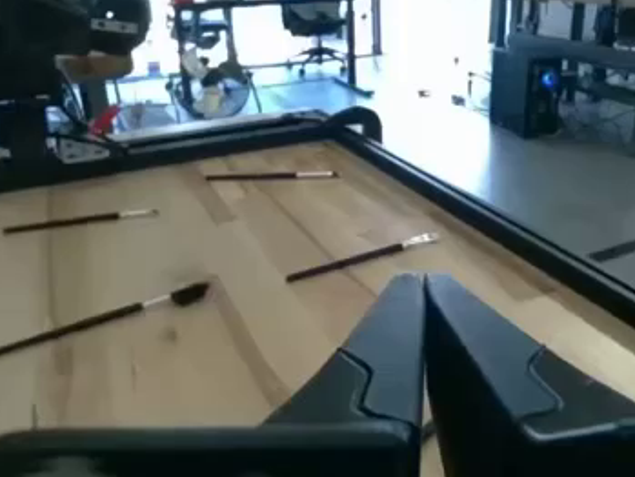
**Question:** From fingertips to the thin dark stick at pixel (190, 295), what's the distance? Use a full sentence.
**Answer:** The gap from the gripper tips to the thin dark stick at pixel (190, 295) is around 365 millimeters.

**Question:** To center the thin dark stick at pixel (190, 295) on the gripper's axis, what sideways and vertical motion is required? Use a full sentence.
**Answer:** To line the gripper up with the thin dark stick at pixel (190, 295) in its own frame, it should move 149 millimeters to the left and 162 millimeters down.

